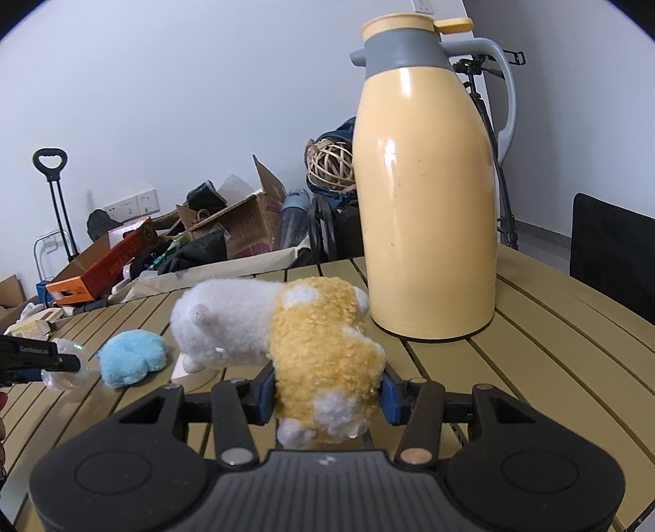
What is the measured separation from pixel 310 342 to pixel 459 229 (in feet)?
0.586

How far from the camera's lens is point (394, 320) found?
289 mm

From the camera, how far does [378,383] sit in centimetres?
11.8

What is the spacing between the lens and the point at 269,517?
3.9 centimetres

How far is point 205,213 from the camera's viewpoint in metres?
0.877

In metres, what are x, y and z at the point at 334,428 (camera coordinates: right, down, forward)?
(0.002, 0.052, 0.110)

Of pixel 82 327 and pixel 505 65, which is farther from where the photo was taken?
pixel 82 327

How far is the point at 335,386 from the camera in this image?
4.34 inches

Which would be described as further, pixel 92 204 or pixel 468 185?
pixel 92 204

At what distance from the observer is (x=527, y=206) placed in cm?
200.4

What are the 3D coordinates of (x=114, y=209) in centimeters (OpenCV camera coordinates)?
(-86.2, -34.1, 96.1)

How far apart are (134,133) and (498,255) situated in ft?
4.106

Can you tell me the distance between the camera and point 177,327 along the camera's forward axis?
139 mm

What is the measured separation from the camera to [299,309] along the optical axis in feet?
0.447

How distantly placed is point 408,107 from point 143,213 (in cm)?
112.6

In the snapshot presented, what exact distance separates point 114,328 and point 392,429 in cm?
48.1

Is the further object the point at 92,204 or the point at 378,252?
the point at 92,204
